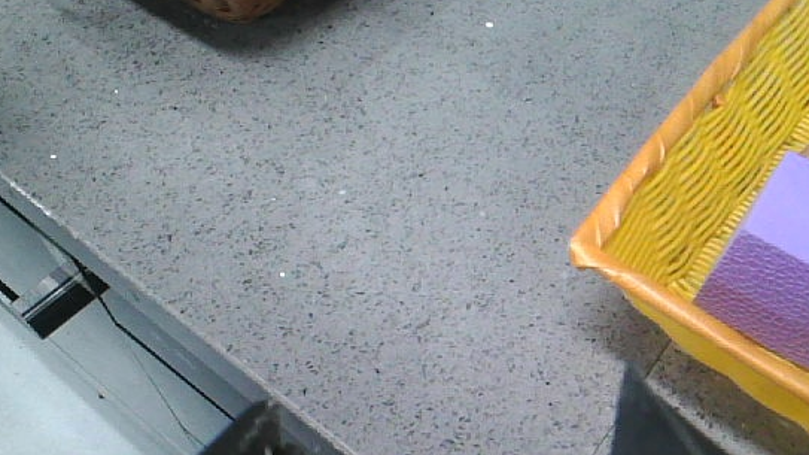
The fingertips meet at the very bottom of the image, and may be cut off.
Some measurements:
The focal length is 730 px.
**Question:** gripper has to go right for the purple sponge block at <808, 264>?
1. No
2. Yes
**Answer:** 2. Yes

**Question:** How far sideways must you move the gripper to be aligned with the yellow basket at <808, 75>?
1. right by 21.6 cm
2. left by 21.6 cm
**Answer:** 1. right by 21.6 cm

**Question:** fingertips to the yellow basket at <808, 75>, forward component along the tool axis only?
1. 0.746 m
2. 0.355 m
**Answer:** 2. 0.355 m

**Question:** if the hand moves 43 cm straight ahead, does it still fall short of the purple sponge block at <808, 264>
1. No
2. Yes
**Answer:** 1. No

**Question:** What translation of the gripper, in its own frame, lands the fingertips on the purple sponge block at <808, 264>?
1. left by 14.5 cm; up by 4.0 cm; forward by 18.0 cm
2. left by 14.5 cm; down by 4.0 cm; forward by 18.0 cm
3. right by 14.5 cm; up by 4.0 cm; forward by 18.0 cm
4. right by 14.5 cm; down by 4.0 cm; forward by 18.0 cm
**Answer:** 4. right by 14.5 cm; down by 4.0 cm; forward by 18.0 cm

